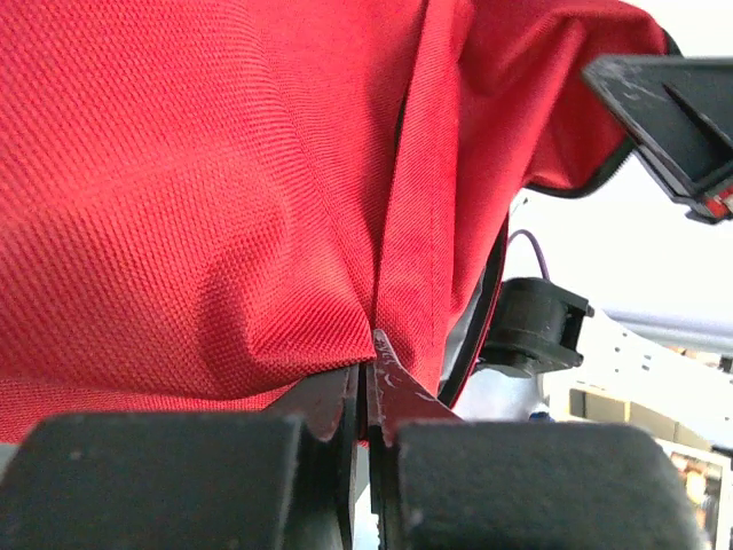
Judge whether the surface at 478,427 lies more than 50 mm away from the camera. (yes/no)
No

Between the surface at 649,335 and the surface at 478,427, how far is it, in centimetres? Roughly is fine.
78 cm

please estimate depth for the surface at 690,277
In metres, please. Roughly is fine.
0.64 m

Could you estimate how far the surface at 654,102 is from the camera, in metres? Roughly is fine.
0.21 m

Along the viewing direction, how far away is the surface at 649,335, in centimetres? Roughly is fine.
69 cm

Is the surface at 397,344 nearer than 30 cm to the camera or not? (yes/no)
Yes

